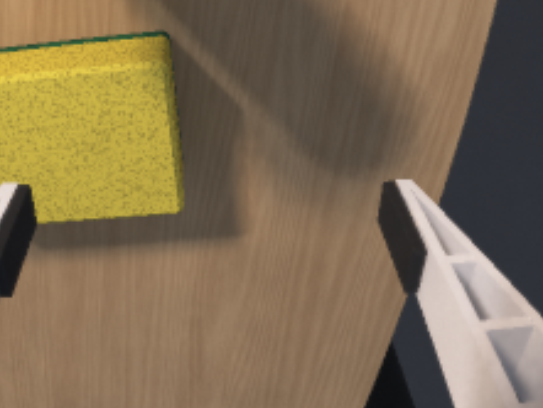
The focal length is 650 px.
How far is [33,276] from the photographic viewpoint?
1.062 feet

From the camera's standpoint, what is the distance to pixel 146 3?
254 millimetres

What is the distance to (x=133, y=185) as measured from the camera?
0.256m

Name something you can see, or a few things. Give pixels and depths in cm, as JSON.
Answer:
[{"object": "sponge", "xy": [55, 126], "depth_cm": 23.8}]

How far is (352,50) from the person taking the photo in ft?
0.907

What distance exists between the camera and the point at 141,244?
1.049ft
